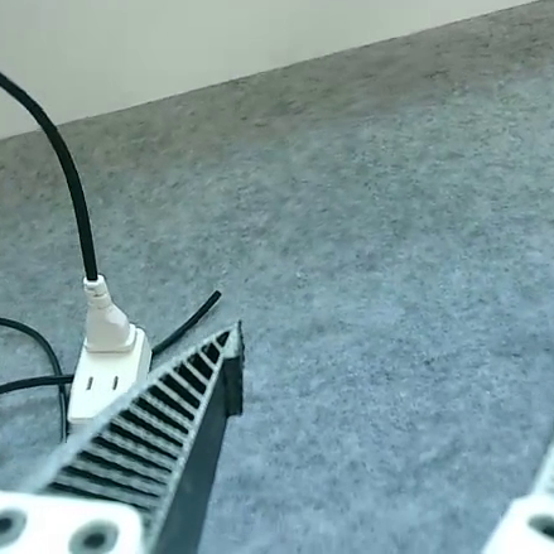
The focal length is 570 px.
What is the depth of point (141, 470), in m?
0.087
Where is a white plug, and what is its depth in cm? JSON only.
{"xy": [115, 352], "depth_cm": 26.4}
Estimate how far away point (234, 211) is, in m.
0.351
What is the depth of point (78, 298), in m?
0.330
